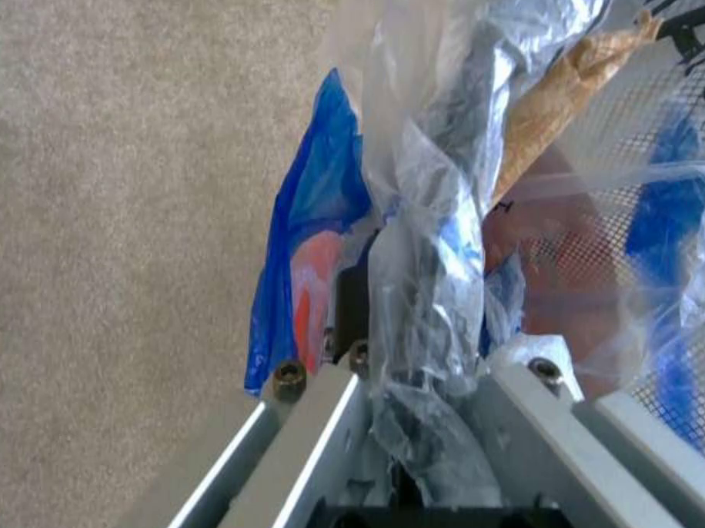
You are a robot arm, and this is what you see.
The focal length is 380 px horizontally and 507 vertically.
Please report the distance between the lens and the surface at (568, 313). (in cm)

Roughly 25.2 cm from the viewpoint.

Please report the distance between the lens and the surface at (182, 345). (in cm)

Roughly 39.2 cm from the viewpoint.

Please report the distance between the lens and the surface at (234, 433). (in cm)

Roughly 7.9 cm from the viewpoint.

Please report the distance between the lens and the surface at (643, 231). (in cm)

Roughly 23.3 cm from the viewpoint.

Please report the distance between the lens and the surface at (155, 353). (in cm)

Roughly 38.0 cm from the viewpoint.

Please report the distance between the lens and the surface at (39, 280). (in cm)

Roughly 34.9 cm from the viewpoint.

